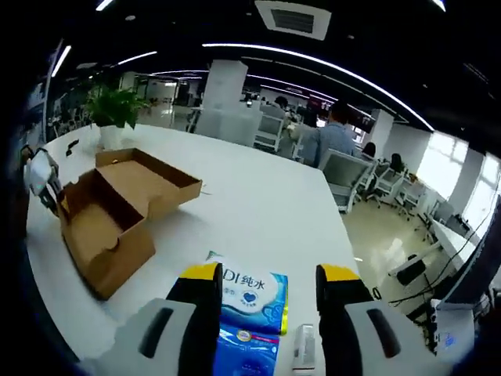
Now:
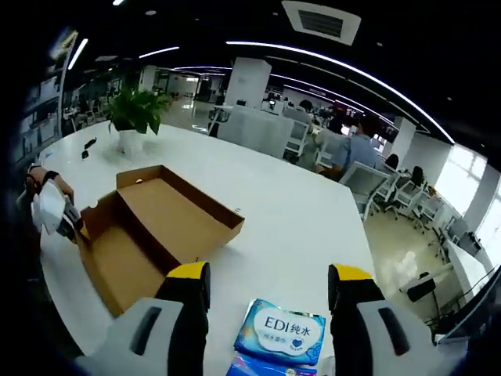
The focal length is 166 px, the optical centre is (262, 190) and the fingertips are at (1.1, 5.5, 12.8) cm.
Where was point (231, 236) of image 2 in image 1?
[190, 196]
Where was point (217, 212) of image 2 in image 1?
[180, 181]
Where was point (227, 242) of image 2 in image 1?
[186, 201]
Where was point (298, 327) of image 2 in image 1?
[251, 279]
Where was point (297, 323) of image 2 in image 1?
[250, 274]
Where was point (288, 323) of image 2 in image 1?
[238, 274]
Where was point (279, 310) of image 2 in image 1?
[229, 260]
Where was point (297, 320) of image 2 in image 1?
[250, 272]
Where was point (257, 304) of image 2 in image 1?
[209, 255]
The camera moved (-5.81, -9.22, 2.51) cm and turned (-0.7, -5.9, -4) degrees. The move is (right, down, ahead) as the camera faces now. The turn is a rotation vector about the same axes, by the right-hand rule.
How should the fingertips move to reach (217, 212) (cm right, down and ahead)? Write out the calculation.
In image 1: (180, 181)
Lens distortion: too large to triangulate
Estimated depth ≈ 36.1 cm
Right of the camera ≈ -10.1 cm
Down from the camera ≈ 4.9 cm
Offset = (right, down, depth) − fingertips = (-10.1, 4.9, 36.1) − (1.1, 5.5, 12.8) = (-11.2, -0.6, 23.3) cm
Between the fingers? no
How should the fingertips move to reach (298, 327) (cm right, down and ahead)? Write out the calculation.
In image 1: (251, 279)
Lens distortion: too large to triangulate
Estimated depth ≈ 19.0 cm
Right of the camera ≈ 5.7 cm
Down from the camera ≈ 21.5 cm
Offset = (right, down, depth) − fingertips = (5.7, 21.5, 19.0) − (1.1, 5.5, 12.8) = (4.6, 16.0, 6.2) cm
Between the fingers? no
